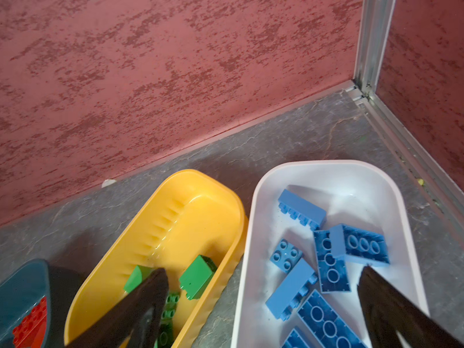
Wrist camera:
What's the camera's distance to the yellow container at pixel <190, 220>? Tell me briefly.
I'd estimate 33.2 centimetres.

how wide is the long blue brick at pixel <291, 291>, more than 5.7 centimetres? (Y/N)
N

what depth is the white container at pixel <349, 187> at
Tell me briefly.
The camera is 26.8 centimetres from the white container at pixel <349, 187>.

